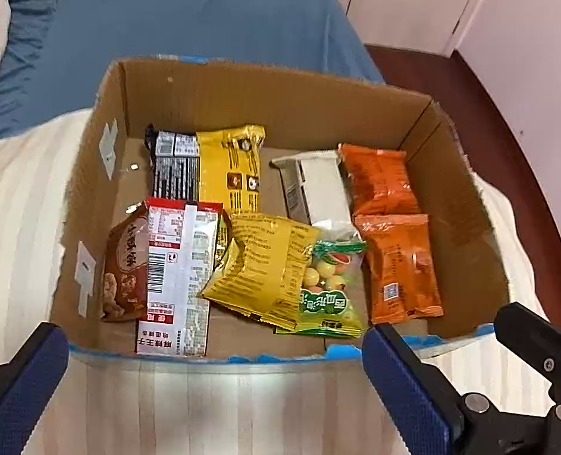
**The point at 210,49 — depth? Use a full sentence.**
The distance between the lens and the point at 210,49 is 88.7 cm.

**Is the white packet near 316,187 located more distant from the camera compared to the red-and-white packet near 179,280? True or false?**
true

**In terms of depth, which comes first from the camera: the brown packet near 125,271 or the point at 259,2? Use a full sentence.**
In this photo, of the brown packet near 125,271 and the point at 259,2, the one closer to the camera is the brown packet near 125,271.

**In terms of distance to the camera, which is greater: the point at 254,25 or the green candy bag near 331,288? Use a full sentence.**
Of the point at 254,25 and the green candy bag near 331,288, the one with the larger depth is the point at 254,25.

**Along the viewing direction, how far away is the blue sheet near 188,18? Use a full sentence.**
Seen from the camera, the blue sheet near 188,18 lies at a depth of 93.9 cm.

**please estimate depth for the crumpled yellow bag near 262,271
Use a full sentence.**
The range from the camera to the crumpled yellow bag near 262,271 is 25.8 cm.

